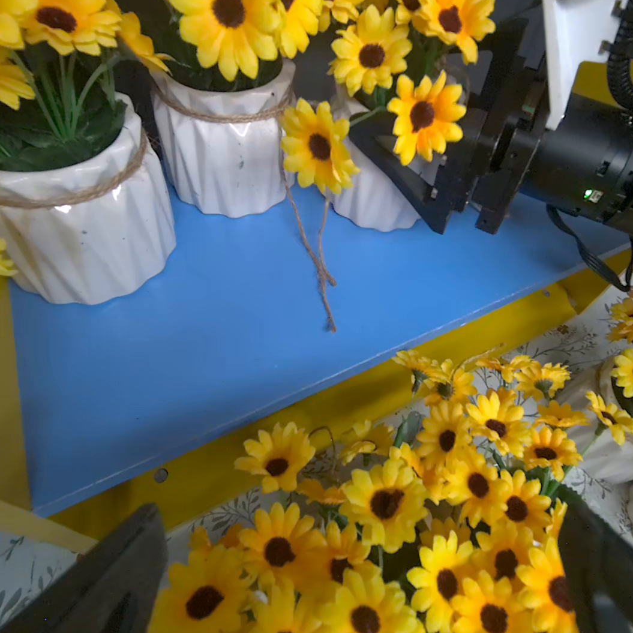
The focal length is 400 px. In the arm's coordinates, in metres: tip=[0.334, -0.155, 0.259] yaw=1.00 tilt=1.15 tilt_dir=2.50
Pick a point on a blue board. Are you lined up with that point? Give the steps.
Blue board: at (153, 371)
Where the gripper would land if lowered straight down: (320, 578)
Error right in the image ≈ -0.094 m
Error up in the image ≈ 0.085 m
Image right, in the arm's axes = (cos(yaw), sin(yaw)) = (cos(1.00), sin(1.00)) = (0.540, 0.841)
Image up, in the arm's axes = (-sin(yaw), cos(yaw)) = (-0.841, 0.540)
Move = error right · image right + error up · image up = -0.094 · (0.540, 0.841) + 0.085 · (-0.841, 0.540) = (-0.122, -0.033) m
New position = tip + move = (0.334, -0.155) + (-0.122, -0.033) = (0.212, -0.188) m
Distance to move = √((-0.122)² + (-0.033)²) = 0.126 m
Lined up (within 0.02 m)? 0.126 ≥ 0.02, so no
